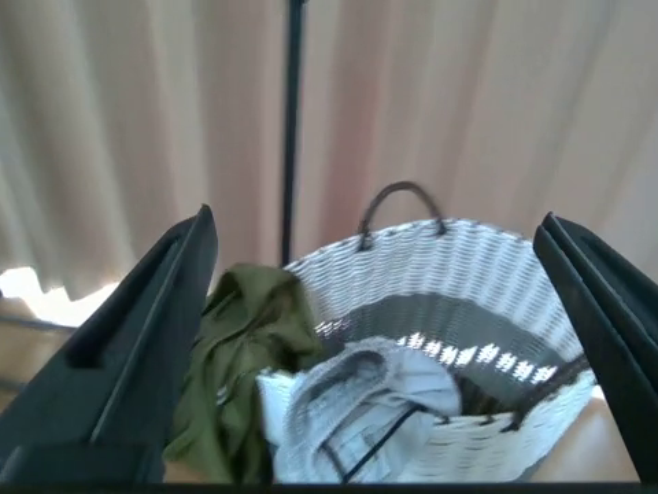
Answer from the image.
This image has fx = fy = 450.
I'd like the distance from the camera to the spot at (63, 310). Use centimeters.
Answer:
105.1 cm
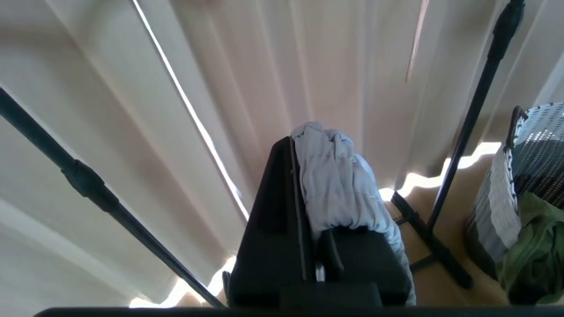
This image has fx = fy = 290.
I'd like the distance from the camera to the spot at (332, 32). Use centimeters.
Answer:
62.4 cm
